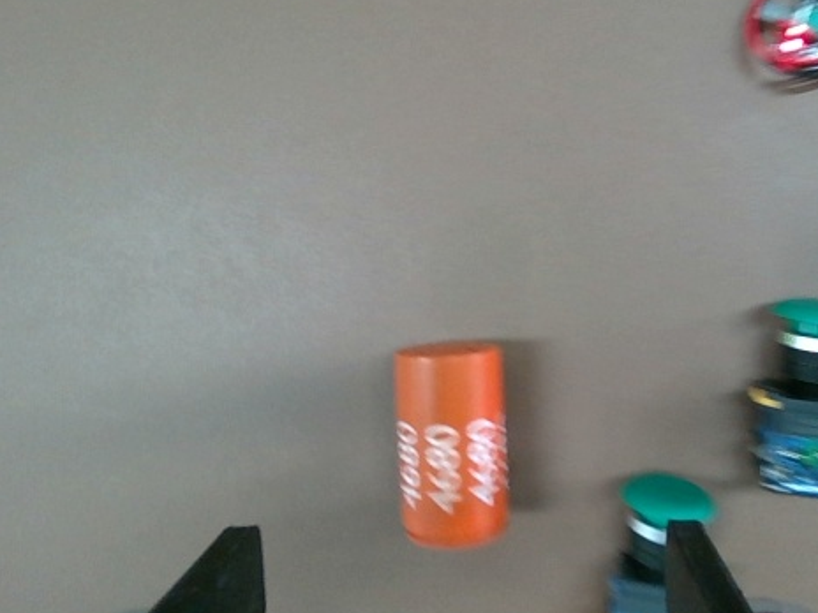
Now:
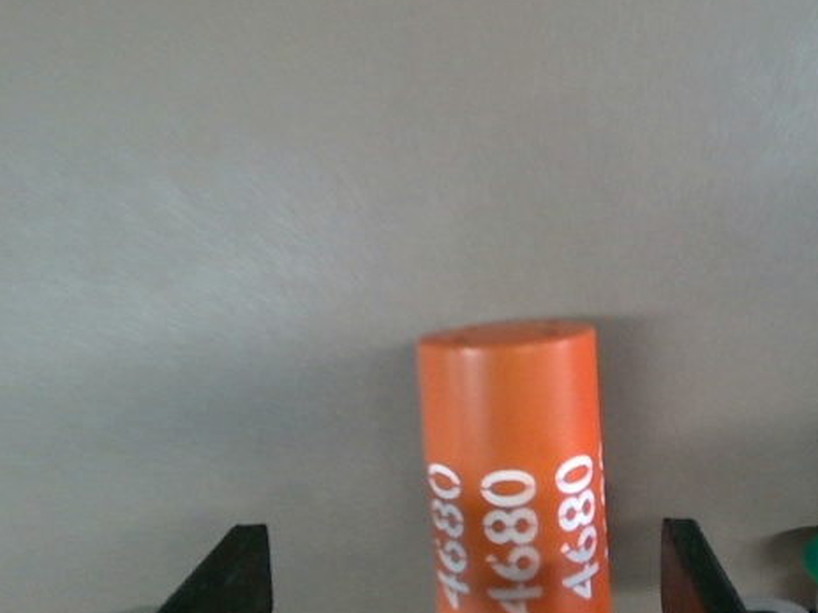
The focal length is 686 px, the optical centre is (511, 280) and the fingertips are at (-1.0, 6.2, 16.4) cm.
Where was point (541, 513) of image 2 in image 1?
[462, 452]
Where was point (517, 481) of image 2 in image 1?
[449, 434]
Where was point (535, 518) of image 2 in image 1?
[458, 455]
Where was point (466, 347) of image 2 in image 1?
[422, 357]
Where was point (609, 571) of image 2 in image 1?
[507, 494]
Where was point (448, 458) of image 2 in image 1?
[410, 420]
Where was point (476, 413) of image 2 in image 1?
[427, 395]
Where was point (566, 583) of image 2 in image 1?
[475, 493]
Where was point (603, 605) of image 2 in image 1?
[502, 512]
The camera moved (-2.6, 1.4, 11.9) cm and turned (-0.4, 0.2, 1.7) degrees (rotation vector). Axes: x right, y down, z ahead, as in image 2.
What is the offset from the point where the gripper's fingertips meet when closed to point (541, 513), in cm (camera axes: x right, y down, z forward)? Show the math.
In image 1: (462, 452)
Lens distortion: small
Corrected for the turn = (462, 452) rotated by (0.4, -0.2, -1.7) degrees = (465, 448)
Parallax in x = 465 - 541 = -76 px
Pixels from centre = 465 - 511 = -46 px
Depth = (focal length * move right - pixels from centre * move ahead) / parallax = (686 * (-2.6) - (-46) * 11.9) / (-76) = (-1783.6 - (-547.4)) / (-76) = -1236.2 / (-76) = 16.3 cm
Right of the camera = (x - centre x) * depth / focal length = (541 - 511) * 16.3 / 686 = 0.7 cm
Down from the camera = (y - centre y) * depth / focal length = (513 - 280) * 16.3 / 686 = 5.5 cm
From the fingertips = (right, down, depth) - fingertips = (0.7, 5.5, 16.3) - (-1.0, 6.2, 16.4) = (1.7, -0.7, -0.1) cm
Would closing now pinch that exact spot? yes
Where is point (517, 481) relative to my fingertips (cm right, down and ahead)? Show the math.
In image 1: (449, 434)
Lens distortion: small
Corrected for the turn = (449, 434) rotated by (0.4, -0.2, -1.7) degrees = (451, 431)
Parallax in x = 451 - 517 = -66 px
Pixels from centre = 451 - 511 = -60 px
Depth = (focal length * move right - pixels from centre * move ahead) / parallax = (686 * (-2.6) - (-60) * 11.9) / (-66) = (-1783.6 - (-714)) / (-66) = -1069.6 / (-66) = 16.2 cm
Right of the camera = (x - centre x) * depth / focal length = (517 - 511) * 16.2 / 686 = 0.1 cm
Down from the camera = (y - centre y) * depth / focal length = (481 - 280) * 16.2 / 686 = 4.7 cm
From the fingertips = (right, down, depth) - fingertips = (0.1, 4.7, 16.2) - (-1.0, 6.2, 16.4) = (1.1, -1.5, -0.2) cm
Would closing now pinch that exact spot? maybe
